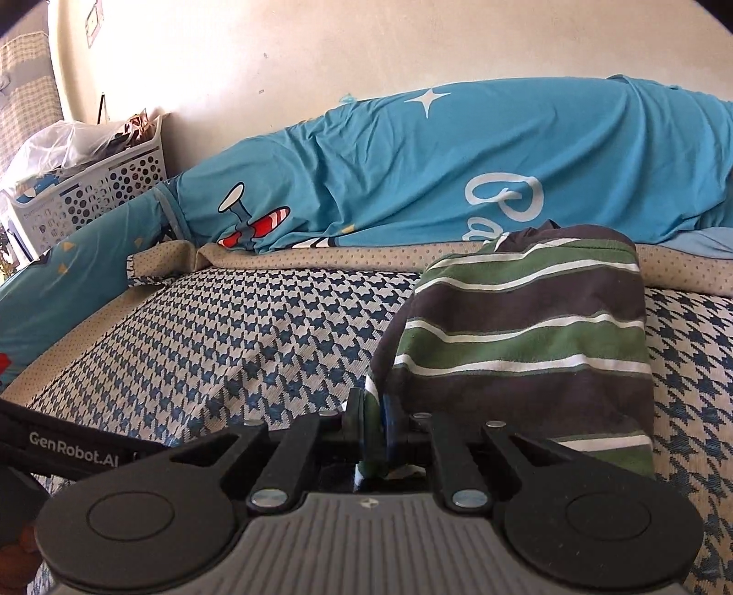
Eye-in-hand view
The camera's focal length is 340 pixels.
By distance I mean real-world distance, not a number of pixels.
1. Straight-line distance, the point at [276, 79] to the point at [162, 68]?
Approx. 0.385m.
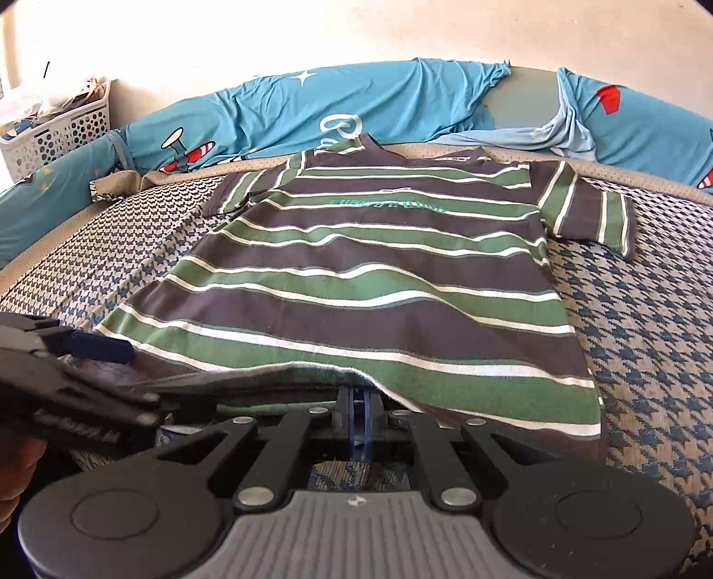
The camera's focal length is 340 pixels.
2. Straight-line distance, the point at [117, 156] to the point at [212, 263]?
Approx. 0.622m.
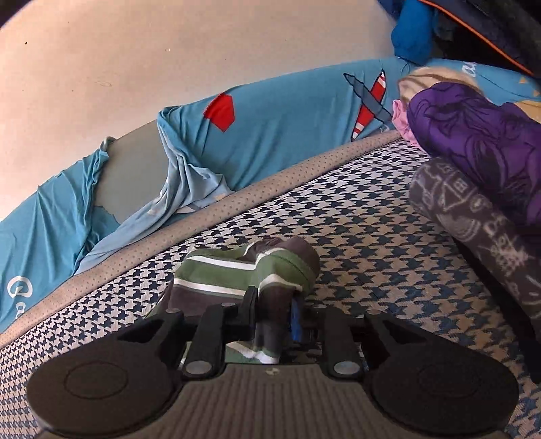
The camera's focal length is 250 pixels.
3. Straight-line distance, the point at [422, 301] to the point at [451, 70]?
Approx. 0.491m.
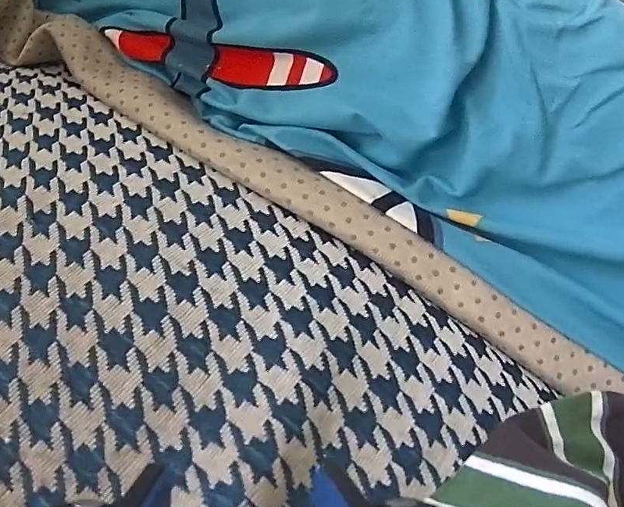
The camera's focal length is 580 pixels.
4. Straight-line distance, the point at [244, 141] to the point at [13, 116]?
Approx. 0.140m.
